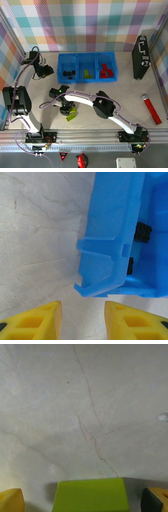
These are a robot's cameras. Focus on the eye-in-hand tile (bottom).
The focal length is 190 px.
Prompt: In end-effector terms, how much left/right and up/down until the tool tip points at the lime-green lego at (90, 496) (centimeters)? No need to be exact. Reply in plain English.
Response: Move the gripper 0cm right and 1cm up.

